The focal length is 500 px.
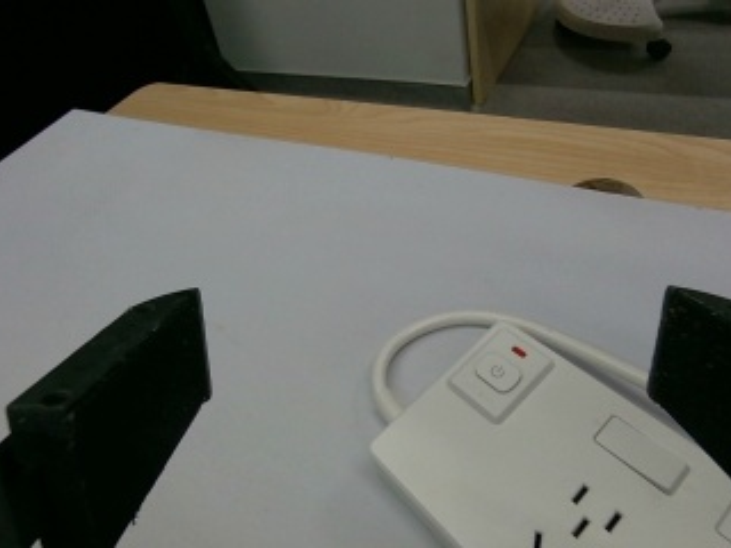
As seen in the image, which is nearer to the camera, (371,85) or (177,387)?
(177,387)

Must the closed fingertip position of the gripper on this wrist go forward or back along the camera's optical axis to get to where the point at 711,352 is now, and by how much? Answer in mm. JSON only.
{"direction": "back", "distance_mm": 34}

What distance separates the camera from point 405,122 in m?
0.44

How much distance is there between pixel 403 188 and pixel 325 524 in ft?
0.71

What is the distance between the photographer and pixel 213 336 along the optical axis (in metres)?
0.29

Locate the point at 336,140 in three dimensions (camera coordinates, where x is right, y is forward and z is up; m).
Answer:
(-0.025, 0.441, 0.118)

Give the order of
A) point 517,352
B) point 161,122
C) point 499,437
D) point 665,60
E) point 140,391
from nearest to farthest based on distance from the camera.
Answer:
point 140,391 → point 499,437 → point 517,352 → point 161,122 → point 665,60

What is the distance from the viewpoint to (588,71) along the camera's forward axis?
147.1 centimetres

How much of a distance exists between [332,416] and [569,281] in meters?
0.14

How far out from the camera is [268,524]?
213mm

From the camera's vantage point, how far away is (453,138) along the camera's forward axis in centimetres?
40.7

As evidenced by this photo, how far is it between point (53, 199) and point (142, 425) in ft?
1.47

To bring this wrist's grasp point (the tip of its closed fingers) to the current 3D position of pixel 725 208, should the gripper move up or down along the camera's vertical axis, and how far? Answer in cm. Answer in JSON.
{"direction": "up", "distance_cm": 4.7}

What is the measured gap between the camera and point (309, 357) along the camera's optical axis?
0.877 feet

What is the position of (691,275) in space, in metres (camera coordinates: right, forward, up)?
(0.168, 0.249, -0.001)

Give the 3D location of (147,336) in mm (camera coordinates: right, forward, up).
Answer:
(-32, 75, -9)

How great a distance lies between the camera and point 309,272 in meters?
0.31

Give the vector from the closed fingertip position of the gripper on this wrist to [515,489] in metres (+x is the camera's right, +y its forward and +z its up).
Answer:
(0.041, 0.066, -0.072)

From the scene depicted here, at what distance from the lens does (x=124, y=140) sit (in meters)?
0.49

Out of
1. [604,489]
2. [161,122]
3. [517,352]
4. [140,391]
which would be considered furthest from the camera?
[161,122]

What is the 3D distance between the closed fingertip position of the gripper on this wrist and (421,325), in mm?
149

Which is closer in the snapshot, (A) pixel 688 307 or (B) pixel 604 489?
(A) pixel 688 307

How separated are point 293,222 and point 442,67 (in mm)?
1258

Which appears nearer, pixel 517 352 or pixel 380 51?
pixel 517 352

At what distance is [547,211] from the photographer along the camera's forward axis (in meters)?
0.30

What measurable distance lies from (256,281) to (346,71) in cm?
141.0

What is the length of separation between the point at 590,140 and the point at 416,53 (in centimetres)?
119.3
